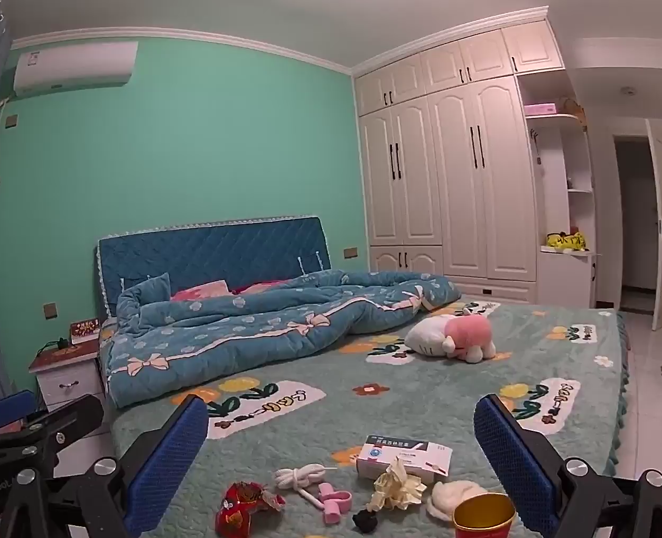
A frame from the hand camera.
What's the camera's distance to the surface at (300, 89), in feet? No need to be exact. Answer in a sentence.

I'd say 9 ft.

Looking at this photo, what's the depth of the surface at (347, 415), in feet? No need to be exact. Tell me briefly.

Roughly 2 ft.

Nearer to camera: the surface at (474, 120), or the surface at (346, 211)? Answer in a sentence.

The surface at (474, 120) is closer to the camera.

